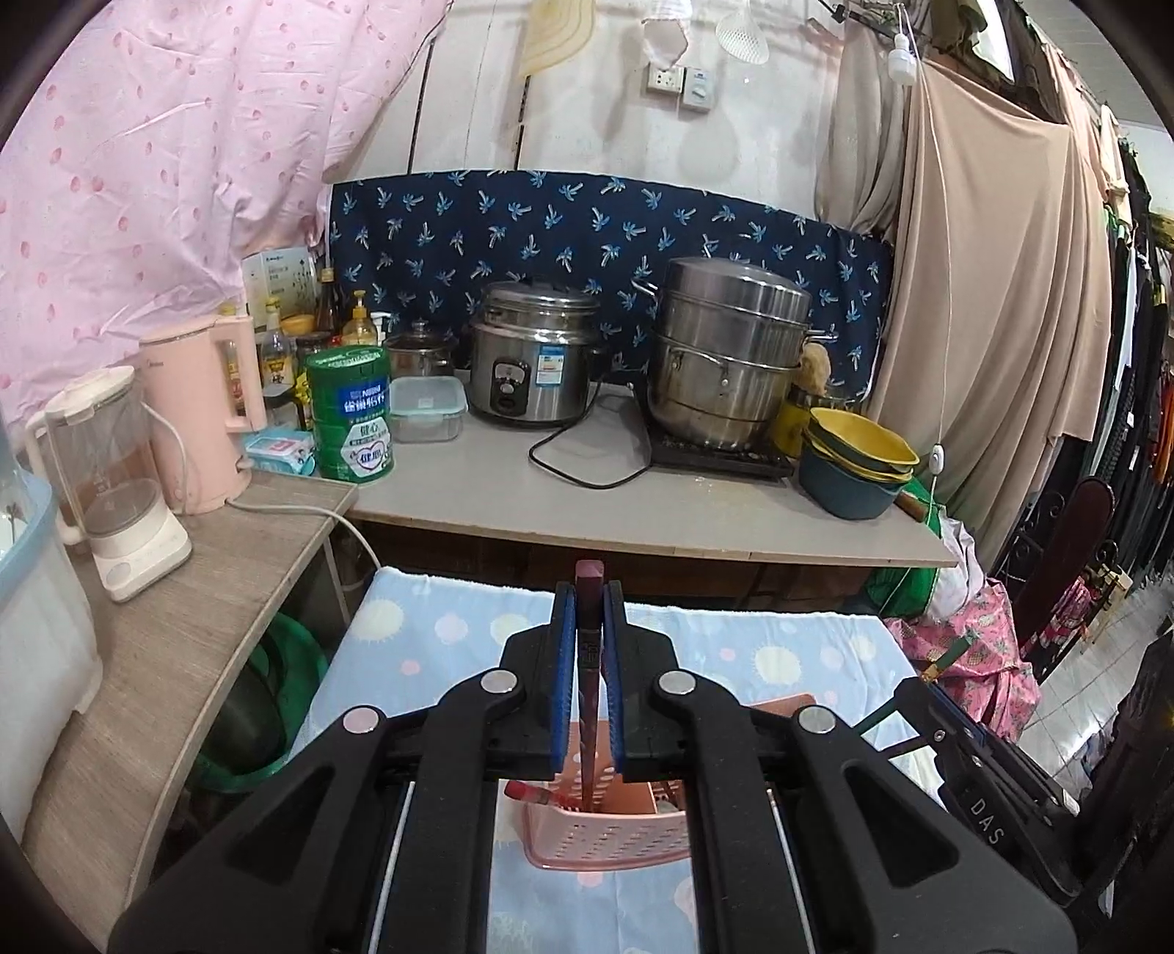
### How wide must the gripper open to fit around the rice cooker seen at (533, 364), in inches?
About 8.8 in.

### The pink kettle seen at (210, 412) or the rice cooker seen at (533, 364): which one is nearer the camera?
I'd say the pink kettle.

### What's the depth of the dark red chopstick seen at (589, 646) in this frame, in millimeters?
About 121 mm from the camera.

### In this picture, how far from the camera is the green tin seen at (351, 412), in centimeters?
The camera is 55.9 cm from the green tin seen at (351, 412).

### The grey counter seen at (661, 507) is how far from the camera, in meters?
Somewhere near 0.686 m.

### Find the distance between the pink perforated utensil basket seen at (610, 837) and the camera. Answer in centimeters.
I'd say 20.2 cm.

